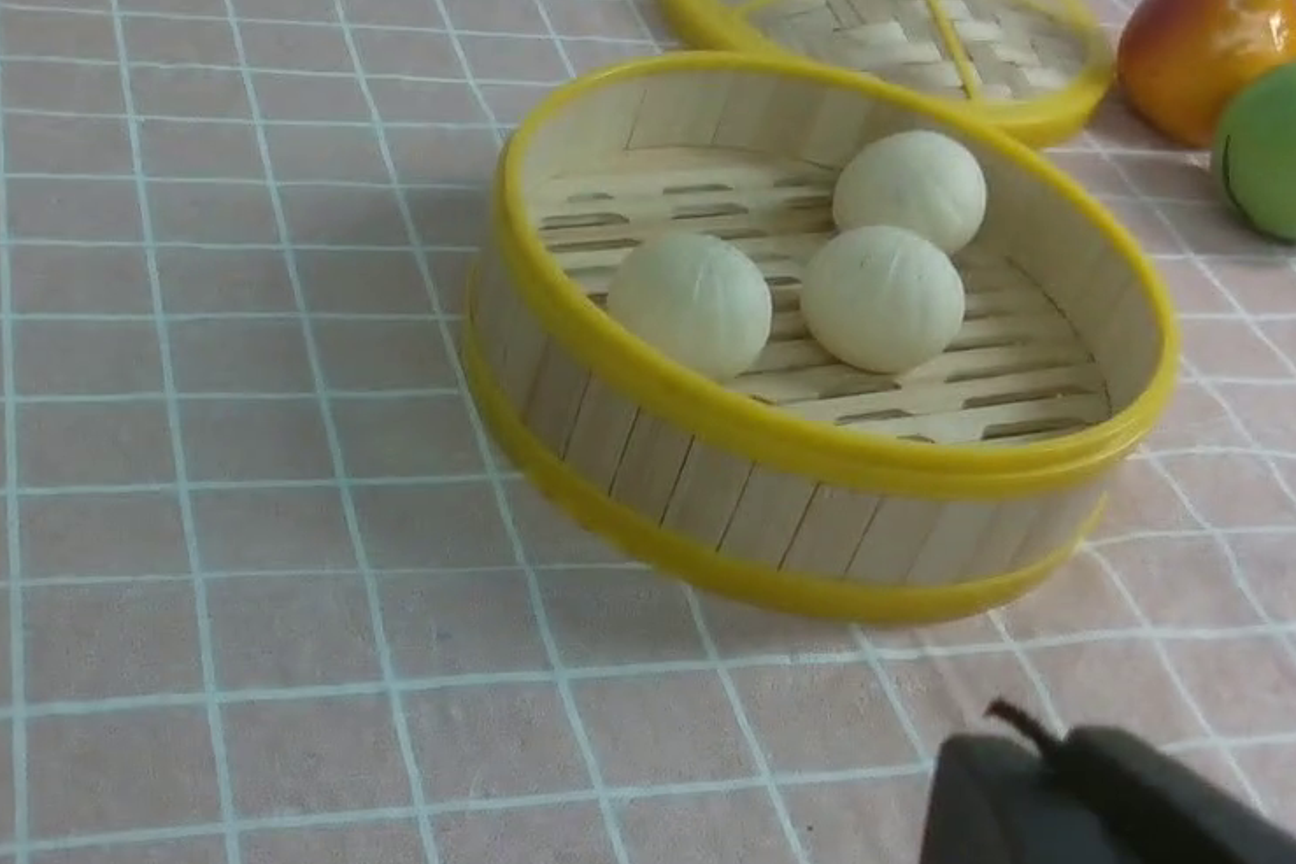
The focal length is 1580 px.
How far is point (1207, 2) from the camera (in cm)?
67.4
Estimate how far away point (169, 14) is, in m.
0.65
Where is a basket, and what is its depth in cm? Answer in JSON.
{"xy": [844, 493], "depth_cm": 42.8}
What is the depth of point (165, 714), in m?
0.40
